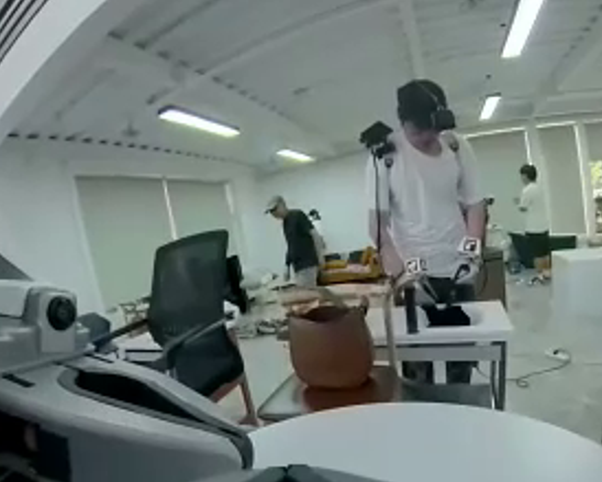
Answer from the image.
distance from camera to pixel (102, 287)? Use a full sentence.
Seen from the camera, pixel (102, 287) lies at a depth of 3.81 m.
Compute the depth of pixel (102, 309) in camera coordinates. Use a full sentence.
As far as I can tell, pixel (102, 309) is 3.72 m from the camera.
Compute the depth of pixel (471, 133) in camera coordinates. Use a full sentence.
From where the picture was taken, pixel (471, 133) is about 5.24 m away.
